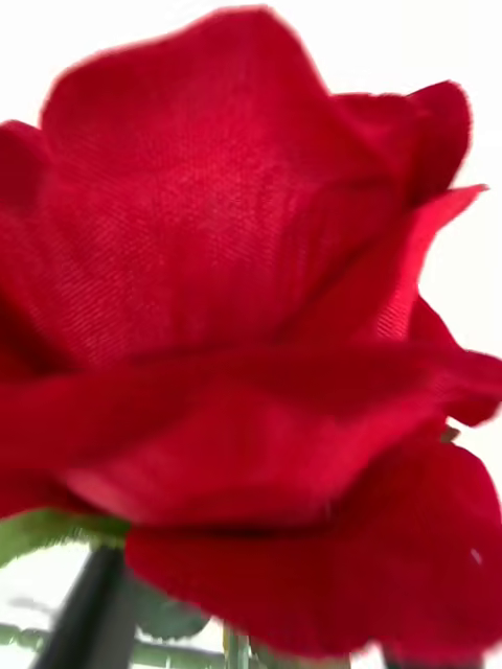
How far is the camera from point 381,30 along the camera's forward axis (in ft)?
0.27

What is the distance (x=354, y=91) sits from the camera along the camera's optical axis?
8.6cm

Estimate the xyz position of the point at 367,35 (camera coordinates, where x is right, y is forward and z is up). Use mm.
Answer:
(25, 82, 61)

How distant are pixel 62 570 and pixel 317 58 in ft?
0.49

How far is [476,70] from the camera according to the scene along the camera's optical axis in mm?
85

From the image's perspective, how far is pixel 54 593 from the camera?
0.12 m

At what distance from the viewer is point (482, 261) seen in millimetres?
98

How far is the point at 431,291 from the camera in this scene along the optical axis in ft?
0.33

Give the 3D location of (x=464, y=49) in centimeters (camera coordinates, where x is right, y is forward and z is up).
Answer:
(4.5, 8.4, 5.9)

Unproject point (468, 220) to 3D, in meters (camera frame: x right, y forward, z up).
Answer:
(0.052, 0.095, 0.027)

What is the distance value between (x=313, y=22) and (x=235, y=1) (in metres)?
0.02

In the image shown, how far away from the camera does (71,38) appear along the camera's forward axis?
80 millimetres

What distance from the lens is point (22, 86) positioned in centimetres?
8.3

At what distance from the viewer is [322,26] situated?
3.20 inches
